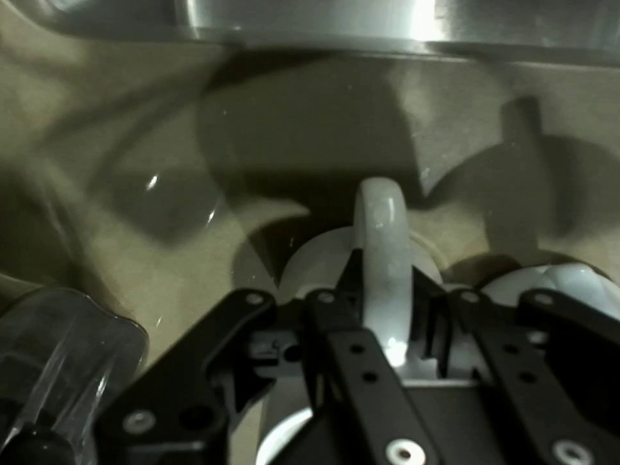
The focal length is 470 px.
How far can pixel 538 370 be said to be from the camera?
9.0 centimetres

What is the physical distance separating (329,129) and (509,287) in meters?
0.109

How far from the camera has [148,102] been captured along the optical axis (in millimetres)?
195

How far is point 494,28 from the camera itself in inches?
7.08

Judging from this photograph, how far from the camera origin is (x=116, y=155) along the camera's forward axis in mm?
212

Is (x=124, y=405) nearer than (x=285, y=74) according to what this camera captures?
Yes

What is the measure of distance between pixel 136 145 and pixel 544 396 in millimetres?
184

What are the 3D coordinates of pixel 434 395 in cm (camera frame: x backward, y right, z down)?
(-9.3, 2.4, 3.2)

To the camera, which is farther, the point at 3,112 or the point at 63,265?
the point at 63,265

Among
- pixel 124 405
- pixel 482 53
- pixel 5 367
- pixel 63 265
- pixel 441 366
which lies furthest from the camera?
pixel 63 265

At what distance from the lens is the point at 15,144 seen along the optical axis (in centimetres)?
21.3

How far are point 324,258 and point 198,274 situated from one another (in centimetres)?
8.8

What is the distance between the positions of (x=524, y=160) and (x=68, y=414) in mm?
238

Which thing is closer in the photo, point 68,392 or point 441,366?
point 441,366

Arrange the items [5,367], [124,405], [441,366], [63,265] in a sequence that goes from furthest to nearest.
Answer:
[63,265] > [5,367] > [441,366] > [124,405]

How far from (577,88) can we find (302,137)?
0.104m

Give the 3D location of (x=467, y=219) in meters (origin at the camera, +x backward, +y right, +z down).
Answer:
(-0.214, 0.070, -0.006)

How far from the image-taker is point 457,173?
0.661 feet

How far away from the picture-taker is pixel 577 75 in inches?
6.89

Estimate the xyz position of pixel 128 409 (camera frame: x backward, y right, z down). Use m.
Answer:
(-0.085, -0.033, 0.032)

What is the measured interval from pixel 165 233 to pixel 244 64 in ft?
0.316

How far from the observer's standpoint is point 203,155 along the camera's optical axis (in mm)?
207

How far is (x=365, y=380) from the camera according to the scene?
0.088 m
